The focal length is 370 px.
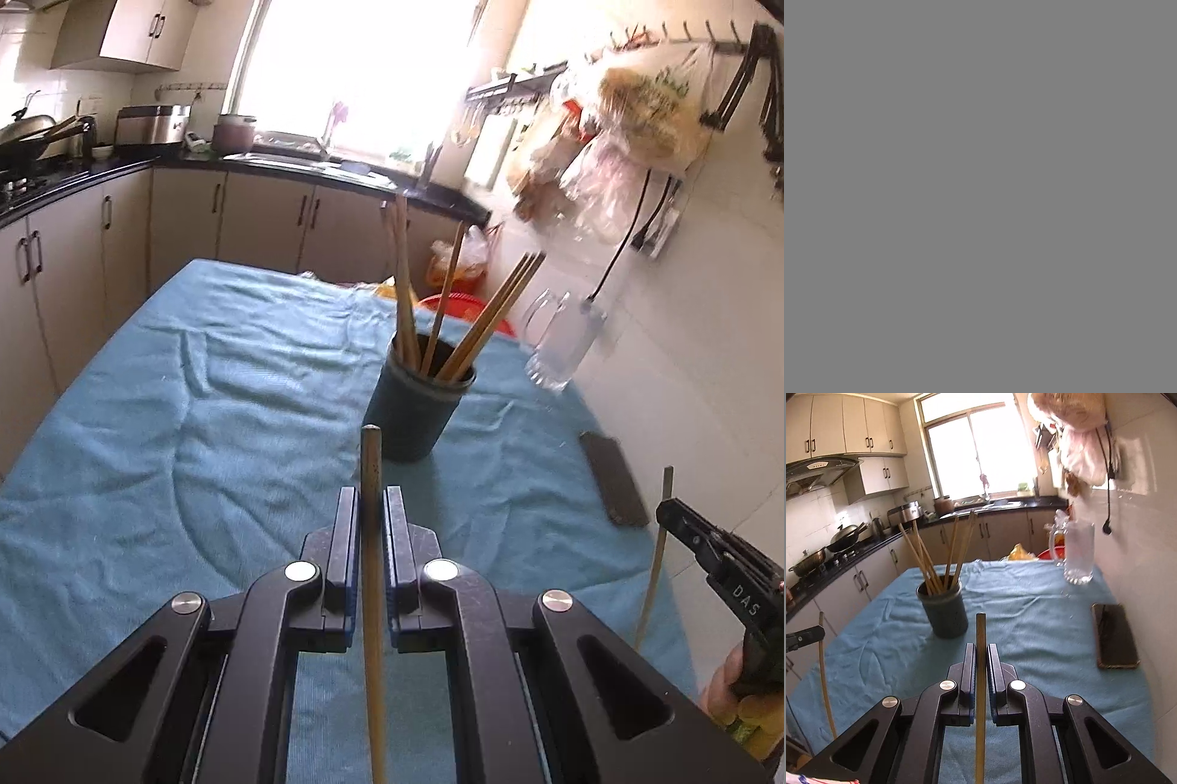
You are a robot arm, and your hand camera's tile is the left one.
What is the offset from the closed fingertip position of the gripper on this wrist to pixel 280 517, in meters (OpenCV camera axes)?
(-0.079, 0.059, 0.137)

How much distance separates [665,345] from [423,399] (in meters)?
0.540

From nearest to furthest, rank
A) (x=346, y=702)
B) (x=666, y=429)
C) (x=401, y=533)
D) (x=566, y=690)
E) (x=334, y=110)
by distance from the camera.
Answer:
1. (x=566, y=690)
2. (x=401, y=533)
3. (x=346, y=702)
4. (x=666, y=429)
5. (x=334, y=110)

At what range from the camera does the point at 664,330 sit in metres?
0.547

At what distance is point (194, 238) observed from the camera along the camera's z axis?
1344 millimetres

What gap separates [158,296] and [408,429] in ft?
1.297

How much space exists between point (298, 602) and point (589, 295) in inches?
35.35

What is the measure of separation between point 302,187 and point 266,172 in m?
0.158

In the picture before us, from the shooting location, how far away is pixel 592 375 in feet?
2.401

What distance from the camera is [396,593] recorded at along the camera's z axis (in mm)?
77

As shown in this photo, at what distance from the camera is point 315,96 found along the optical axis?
1.494 meters

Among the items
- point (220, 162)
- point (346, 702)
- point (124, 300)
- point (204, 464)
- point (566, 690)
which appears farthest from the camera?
point (124, 300)

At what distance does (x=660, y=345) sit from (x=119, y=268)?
1.745 meters

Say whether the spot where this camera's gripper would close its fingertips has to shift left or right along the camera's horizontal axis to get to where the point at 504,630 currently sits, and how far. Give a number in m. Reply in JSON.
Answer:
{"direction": "right", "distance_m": 0.031}

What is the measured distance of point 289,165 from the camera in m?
1.291

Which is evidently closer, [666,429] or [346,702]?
[346,702]

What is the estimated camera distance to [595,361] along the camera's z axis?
28.72 inches

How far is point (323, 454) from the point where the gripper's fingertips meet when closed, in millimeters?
209

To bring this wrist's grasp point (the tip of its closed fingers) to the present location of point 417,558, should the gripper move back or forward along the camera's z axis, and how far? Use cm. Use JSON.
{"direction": "back", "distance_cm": 4.2}

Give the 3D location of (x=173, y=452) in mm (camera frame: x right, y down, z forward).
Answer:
(-184, 50, 272)

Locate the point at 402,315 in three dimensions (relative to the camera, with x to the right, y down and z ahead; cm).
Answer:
(1.0, -6.6, 31.9)

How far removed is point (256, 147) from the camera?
1.536 m

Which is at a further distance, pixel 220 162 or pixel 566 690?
pixel 220 162

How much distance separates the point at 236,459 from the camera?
29.3cm

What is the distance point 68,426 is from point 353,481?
0.902 ft

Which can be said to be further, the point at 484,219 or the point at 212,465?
the point at 484,219

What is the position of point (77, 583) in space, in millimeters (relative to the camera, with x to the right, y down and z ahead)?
(-210, 129, 155)
